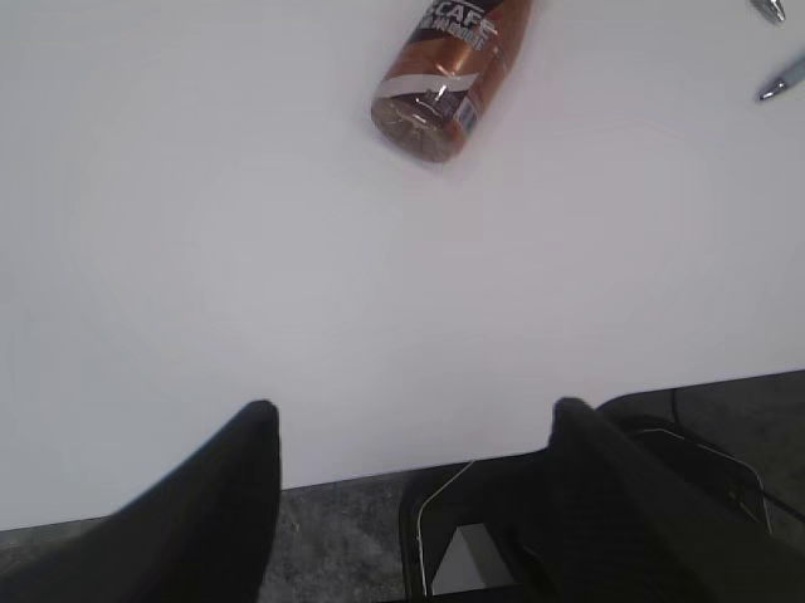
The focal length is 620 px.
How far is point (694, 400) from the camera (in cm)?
108.8
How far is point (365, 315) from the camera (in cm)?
35.9
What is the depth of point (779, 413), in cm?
109.2
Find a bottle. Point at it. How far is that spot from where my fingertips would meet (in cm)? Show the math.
Where the fingertips would meet: pixel (414, 444), depth ≈ 12.0 cm
Bottle: pixel (445, 76), depth ≈ 32.1 cm
Ahead = object depth - fingertip depth = 32.1 - 12.0 = 20.1 cm
Right of the fingertips ≈ 2.0 cm
Down from the fingertips ≈ -13.8 cm
Straight-line distance = √(ahead² + right² + down²) = √(20.1² + 2.0² + (-13.8)²) = 24.5 cm
